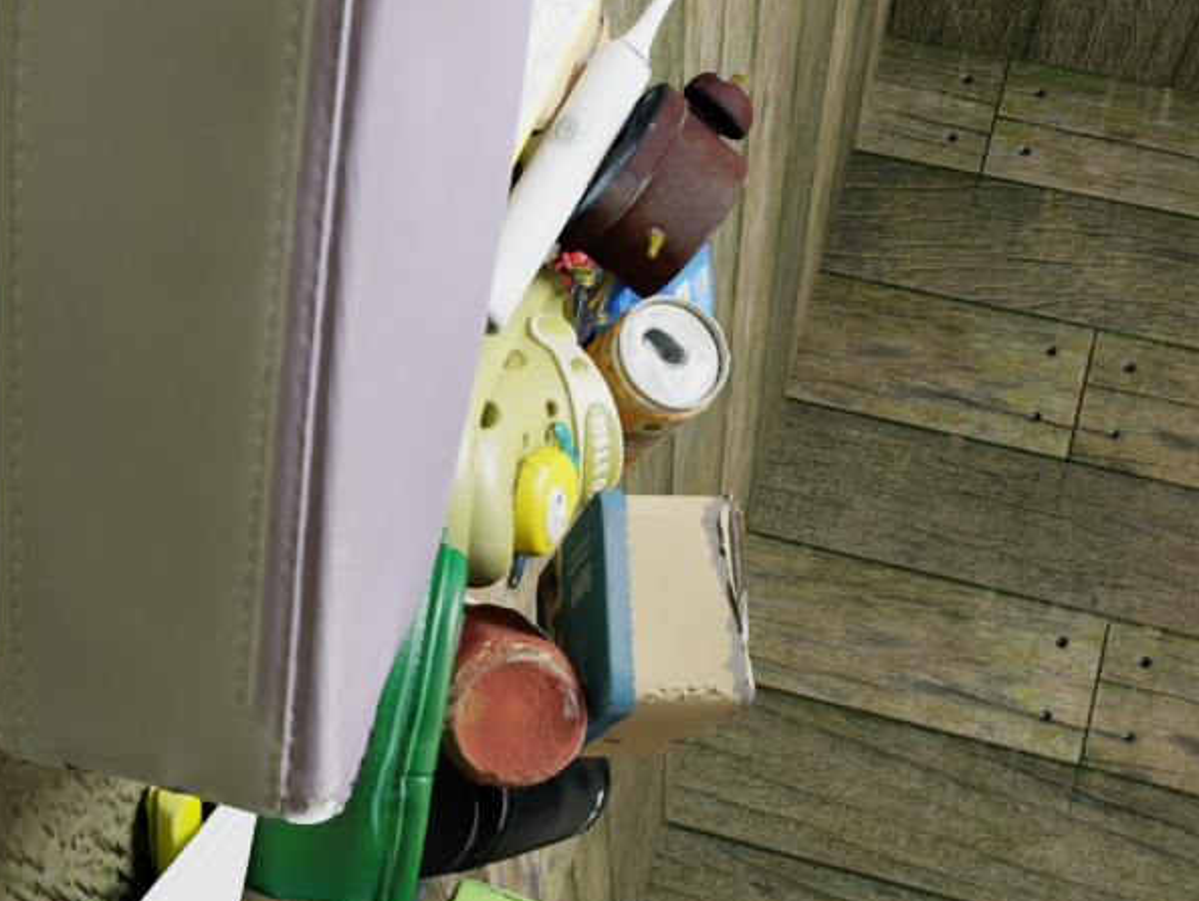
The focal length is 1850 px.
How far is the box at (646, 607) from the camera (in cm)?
73.9
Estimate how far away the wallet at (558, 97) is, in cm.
83.7
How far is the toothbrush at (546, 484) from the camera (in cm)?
108.0
